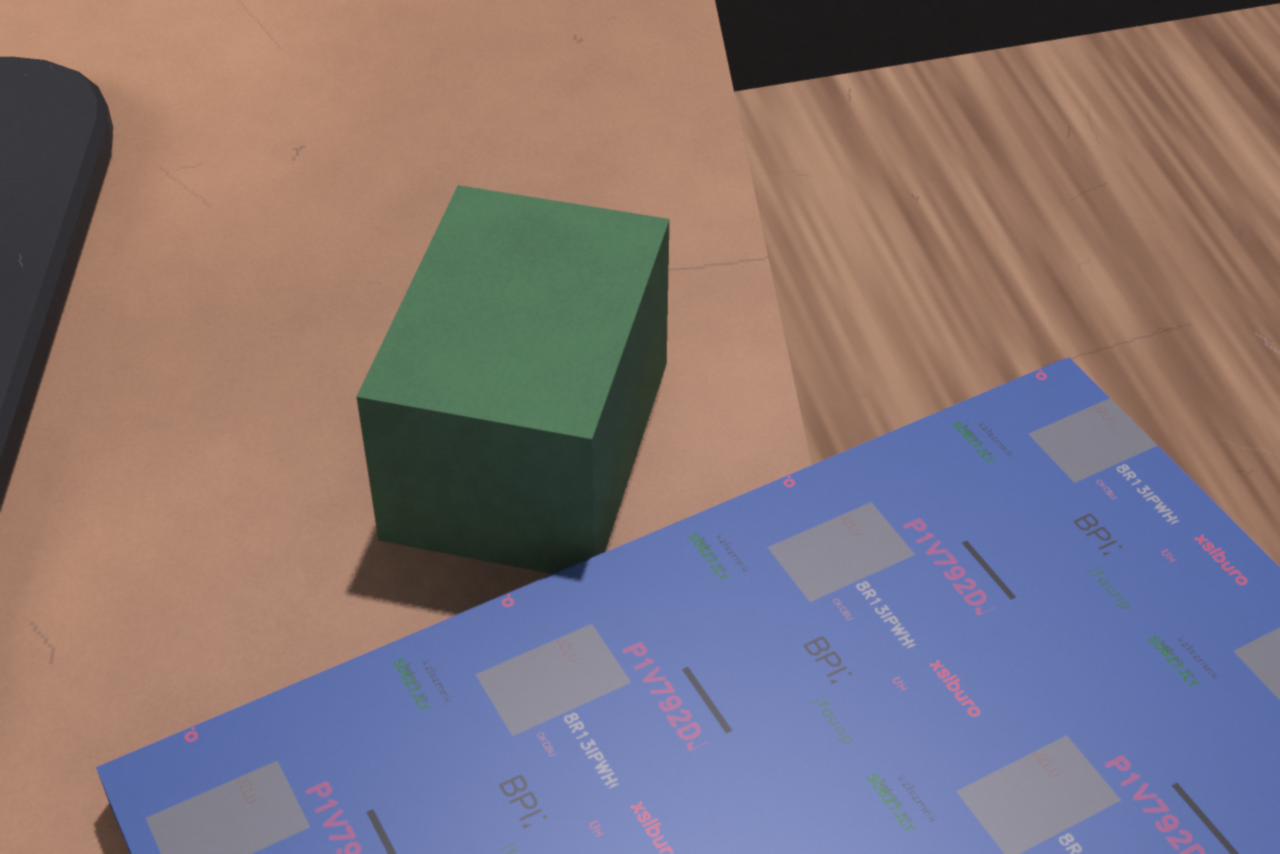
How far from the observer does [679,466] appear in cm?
36.3

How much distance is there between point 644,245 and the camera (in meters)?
0.349

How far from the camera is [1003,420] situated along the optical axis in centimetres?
35.6

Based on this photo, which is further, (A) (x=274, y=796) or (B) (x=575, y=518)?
(B) (x=575, y=518)

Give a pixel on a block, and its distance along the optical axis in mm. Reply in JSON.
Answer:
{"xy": [517, 380], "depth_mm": 325}

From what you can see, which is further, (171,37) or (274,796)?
(171,37)

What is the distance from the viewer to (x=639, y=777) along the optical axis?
0.989 feet

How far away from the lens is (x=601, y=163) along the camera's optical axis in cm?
42.6

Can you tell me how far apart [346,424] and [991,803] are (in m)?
0.147

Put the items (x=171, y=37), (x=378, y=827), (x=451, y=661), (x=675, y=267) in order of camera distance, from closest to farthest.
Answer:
(x=378, y=827), (x=451, y=661), (x=675, y=267), (x=171, y=37)

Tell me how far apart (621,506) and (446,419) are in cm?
4.9

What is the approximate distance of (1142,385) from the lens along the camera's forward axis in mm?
379

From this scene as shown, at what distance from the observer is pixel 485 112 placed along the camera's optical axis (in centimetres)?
43.9

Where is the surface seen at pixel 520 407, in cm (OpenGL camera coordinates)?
(-2.0, 0.3, -32.0)

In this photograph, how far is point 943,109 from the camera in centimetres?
44.1

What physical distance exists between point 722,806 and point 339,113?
8.28 inches

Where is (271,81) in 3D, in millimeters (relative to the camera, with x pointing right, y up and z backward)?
(-87, 82, -447)

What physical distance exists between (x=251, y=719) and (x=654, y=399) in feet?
0.353
